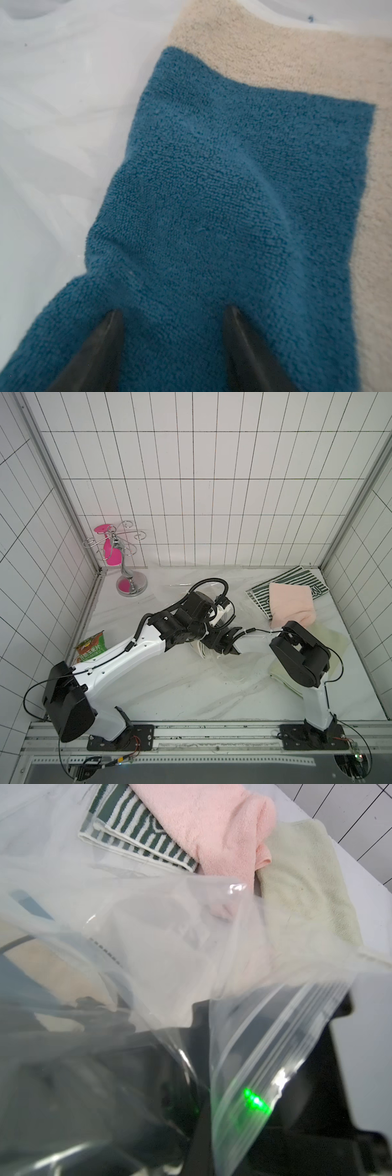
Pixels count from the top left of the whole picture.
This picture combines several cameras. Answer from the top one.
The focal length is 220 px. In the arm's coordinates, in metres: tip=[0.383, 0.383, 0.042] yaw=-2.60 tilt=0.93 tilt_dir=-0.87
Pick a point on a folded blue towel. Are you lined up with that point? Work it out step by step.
Folded blue towel: pixel (224, 203)
Going straight down, the gripper lands at: (176, 321)
Error right in the image ~ 0.024 m
Error up in the image ~ 0.050 m
Image right, in the arm's axes = (cos(yaw), sin(yaw)) = (cos(-2.60), sin(-2.60)) = (-0.857, -0.516)
Image up, in the arm's axes = (-sin(yaw), cos(yaw)) = (0.516, -0.857)
Move = error right * image right + error up * image up = 0.024 * (-0.857, -0.516) + 0.050 * (0.516, -0.857) = (0.005, -0.055) m
New position = tip + move = (0.383, 0.383) + (0.005, -0.055) = (0.388, 0.328) m
Length of the move = sqrt(0.005**2 + (-0.055)**2) = 0.055 m
Lined up (within 0.02 m)? 0.055 >= 0.02, so no
